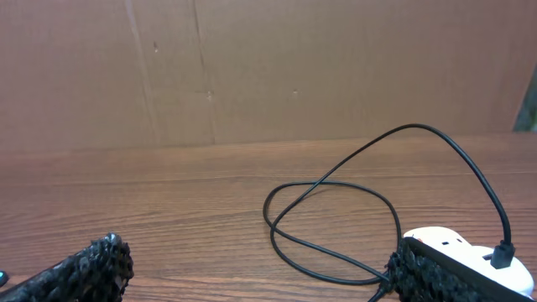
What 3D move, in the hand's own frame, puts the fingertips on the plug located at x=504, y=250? right 19.1 cm / down 9.2 cm / forward 9.3 cm
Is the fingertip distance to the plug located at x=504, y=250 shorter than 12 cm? no
